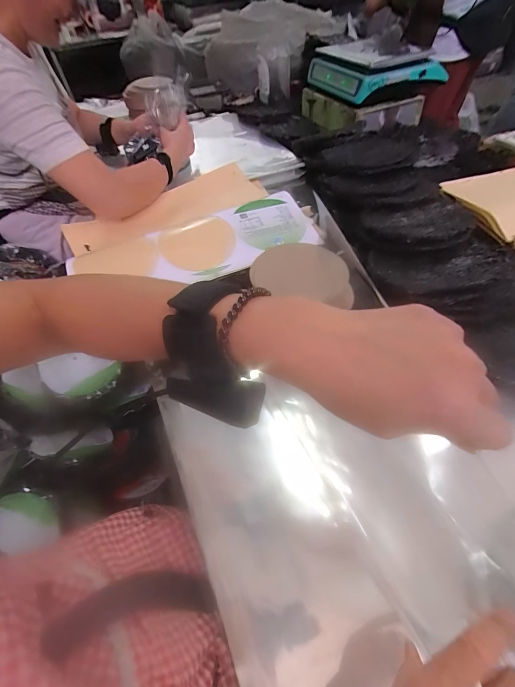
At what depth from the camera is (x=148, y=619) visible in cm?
27.8

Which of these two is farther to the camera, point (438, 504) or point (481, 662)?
point (438, 504)

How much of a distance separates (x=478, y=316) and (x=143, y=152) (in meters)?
0.814

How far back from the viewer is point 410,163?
2.308 ft

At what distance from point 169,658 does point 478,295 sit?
568mm

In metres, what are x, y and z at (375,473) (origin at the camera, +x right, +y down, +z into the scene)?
(0.141, 0.155, 0.376)

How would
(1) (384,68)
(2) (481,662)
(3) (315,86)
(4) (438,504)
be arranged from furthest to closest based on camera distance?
(3) (315,86), (1) (384,68), (4) (438,504), (2) (481,662)

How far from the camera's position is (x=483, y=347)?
447 mm

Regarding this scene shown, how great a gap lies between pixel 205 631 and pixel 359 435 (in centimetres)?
25.9

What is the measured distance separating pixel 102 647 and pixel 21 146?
2.743ft

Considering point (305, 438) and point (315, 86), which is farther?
point (315, 86)

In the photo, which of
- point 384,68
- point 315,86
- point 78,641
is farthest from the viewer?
point 315,86

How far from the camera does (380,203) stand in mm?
630

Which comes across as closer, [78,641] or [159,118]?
[78,641]

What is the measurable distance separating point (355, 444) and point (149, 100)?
1310mm

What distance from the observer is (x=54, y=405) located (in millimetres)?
618

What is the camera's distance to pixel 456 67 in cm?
117.7

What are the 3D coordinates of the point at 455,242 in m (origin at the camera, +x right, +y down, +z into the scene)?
(0.342, -0.175, 0.544)

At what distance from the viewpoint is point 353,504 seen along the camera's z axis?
38.0cm

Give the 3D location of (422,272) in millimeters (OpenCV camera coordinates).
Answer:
(272, -117, 517)

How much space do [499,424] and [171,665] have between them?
0.321m

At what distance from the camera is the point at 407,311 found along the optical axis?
182mm

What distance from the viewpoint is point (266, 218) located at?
679 mm
